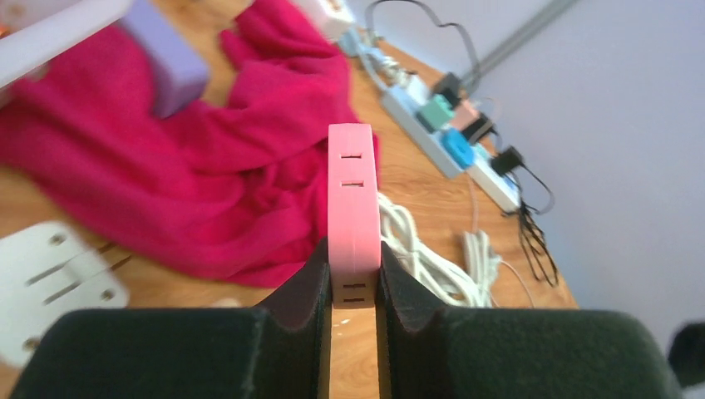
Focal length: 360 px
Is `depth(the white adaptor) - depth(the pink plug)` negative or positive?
Positive.
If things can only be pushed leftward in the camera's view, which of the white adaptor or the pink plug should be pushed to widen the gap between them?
The white adaptor.
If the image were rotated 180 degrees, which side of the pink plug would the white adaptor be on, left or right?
Right.
